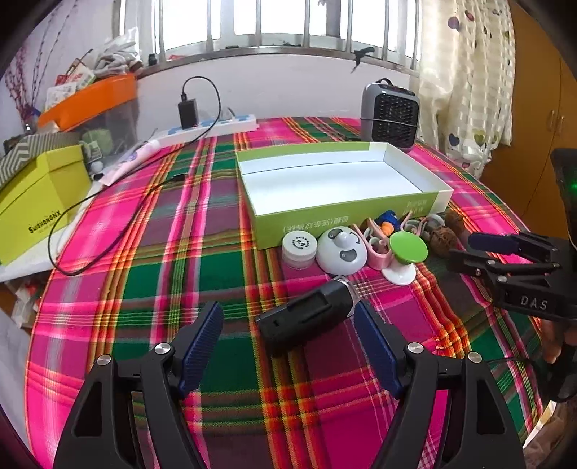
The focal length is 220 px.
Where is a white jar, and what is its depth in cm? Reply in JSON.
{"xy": [299, 247], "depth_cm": 16.8}
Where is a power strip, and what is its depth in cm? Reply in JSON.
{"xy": [216, 131], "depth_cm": 42.1}
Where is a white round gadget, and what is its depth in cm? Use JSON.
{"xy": [343, 252], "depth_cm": 16.5}
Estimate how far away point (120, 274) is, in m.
0.17
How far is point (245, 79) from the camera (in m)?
0.49
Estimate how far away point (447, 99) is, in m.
0.51
